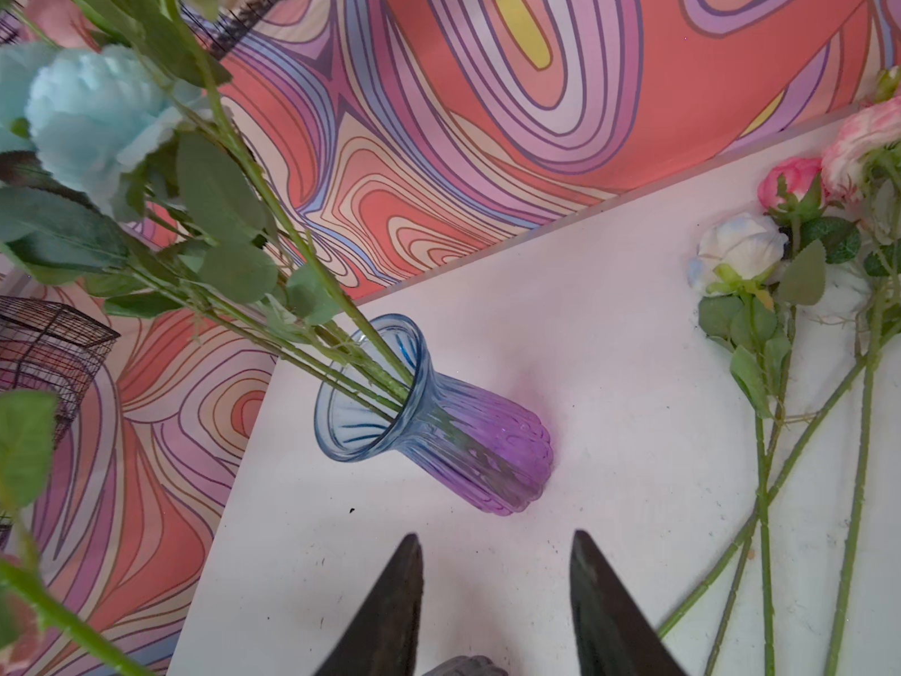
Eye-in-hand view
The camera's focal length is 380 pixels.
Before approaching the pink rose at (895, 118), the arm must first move 32.6 centimetres to the right and 9.7 centimetres up.
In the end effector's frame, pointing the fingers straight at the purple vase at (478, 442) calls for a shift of 0.5 centimetres to the left and 12.4 centimetres down.
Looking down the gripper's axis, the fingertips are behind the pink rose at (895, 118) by 27.4 centimetres.
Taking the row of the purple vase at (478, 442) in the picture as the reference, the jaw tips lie below it.
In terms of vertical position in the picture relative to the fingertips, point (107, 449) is further up.
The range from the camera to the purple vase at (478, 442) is 30.9 centimetres.
